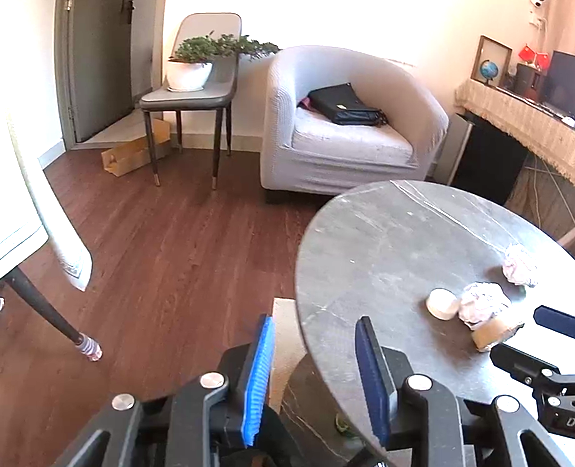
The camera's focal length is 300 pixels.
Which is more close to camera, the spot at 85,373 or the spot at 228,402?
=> Measured from the camera, the closer of the spot at 85,373 and the spot at 228,402 is the spot at 228,402.
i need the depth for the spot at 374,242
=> From the viewpoint of this photo, the spot at 374,242 is 12.7 inches away.
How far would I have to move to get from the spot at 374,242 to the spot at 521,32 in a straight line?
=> As the crow flies, the spot at 374,242 to the spot at 521,32 is 77.3 inches.
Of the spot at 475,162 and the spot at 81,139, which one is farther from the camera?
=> Of the spot at 81,139 and the spot at 475,162, the one with the larger depth is the spot at 81,139.
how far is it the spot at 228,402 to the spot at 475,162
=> The straight-line distance between the spot at 228,402 and the spot at 475,162 is 69.0 inches.
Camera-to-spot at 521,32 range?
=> In this image, the depth of the spot at 521,32 is roughly 43.2 inches.
